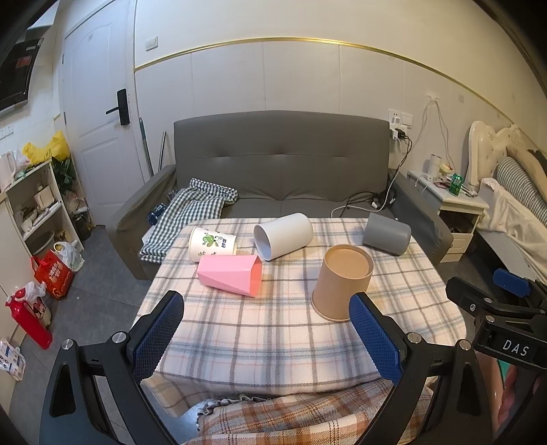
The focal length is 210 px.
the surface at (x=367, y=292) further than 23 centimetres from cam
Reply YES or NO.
YES.
